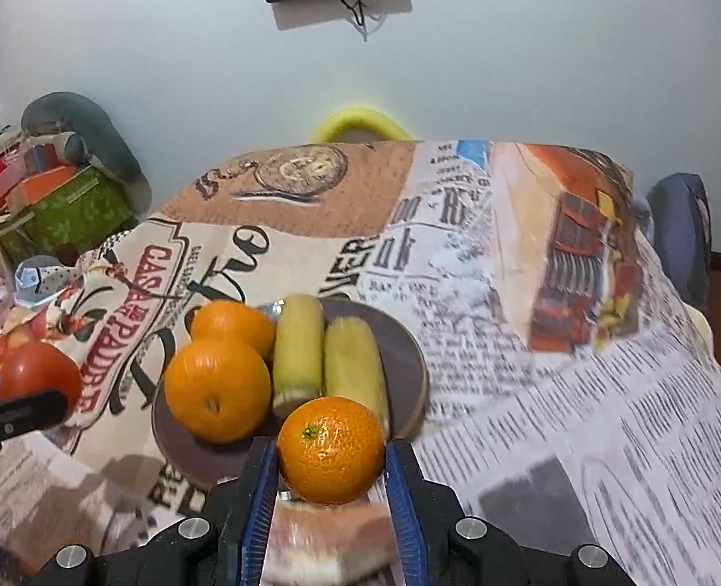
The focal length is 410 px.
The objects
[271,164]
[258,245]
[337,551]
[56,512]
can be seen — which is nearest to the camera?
[337,551]

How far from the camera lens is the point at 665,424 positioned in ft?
0.680

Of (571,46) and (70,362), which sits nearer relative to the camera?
(70,362)

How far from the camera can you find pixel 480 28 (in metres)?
0.990

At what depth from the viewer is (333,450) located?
4.19 inches

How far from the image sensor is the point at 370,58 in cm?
111.3

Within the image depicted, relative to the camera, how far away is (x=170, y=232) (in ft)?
1.644

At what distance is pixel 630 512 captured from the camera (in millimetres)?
172

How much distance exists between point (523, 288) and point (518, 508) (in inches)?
7.58

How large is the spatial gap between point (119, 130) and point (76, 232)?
1.462ft

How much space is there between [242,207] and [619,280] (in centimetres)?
44.4

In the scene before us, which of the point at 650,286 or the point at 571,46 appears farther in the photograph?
the point at 571,46

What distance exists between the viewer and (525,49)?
99.4cm

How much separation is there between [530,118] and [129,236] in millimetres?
1155

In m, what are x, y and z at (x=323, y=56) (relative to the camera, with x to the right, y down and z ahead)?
(-0.098, -0.744, 1.131)

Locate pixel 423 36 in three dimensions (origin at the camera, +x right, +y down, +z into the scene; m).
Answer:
(0.199, -0.768, 1.041)

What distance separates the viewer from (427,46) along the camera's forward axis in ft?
3.475

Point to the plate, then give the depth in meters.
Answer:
[406, 371], 0.271 meters

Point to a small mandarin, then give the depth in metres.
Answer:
(331, 448), 0.107 metres
